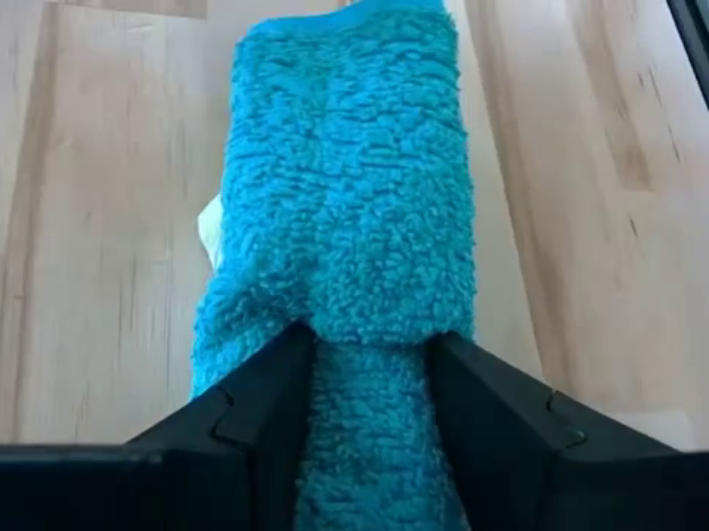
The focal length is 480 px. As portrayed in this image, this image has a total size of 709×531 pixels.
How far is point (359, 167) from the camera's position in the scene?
10.1cm

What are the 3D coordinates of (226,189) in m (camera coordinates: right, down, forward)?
(-0.027, -0.016, 0.100)

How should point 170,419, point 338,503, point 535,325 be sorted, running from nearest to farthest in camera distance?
1. point 170,419
2. point 338,503
3. point 535,325

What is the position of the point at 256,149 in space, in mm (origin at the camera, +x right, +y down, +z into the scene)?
(-21, -25, 101)

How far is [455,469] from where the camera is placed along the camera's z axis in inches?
3.55

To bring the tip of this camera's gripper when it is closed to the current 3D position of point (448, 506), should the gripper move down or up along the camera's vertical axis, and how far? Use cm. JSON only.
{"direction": "down", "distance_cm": 2.6}

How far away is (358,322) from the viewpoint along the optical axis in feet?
0.311

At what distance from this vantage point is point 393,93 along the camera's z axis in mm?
104

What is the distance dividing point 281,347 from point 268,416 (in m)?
0.025

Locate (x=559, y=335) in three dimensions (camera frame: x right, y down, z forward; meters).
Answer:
(0.046, 0.016, 0.111)

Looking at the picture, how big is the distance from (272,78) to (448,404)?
3.09 inches

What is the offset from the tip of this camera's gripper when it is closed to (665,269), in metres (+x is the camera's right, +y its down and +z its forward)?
(0.074, -0.019, 0.015)

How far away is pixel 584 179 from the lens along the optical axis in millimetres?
125

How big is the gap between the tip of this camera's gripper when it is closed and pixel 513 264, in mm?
37

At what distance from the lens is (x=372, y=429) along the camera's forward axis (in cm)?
9.1

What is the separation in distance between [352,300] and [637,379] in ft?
0.234

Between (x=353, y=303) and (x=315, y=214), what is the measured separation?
0.020 meters

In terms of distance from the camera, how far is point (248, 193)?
0.324 ft

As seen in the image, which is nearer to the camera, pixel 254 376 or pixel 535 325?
pixel 254 376

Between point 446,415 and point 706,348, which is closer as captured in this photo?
point 446,415

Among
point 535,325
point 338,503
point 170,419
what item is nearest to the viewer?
point 170,419

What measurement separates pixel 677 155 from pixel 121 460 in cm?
15.8

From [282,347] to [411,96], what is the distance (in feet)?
0.196

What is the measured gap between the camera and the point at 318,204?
99 millimetres

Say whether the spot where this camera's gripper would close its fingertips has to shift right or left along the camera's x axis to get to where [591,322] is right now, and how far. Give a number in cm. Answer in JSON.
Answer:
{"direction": "right", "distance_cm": 5.0}

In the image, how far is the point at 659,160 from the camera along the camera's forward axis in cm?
13.6
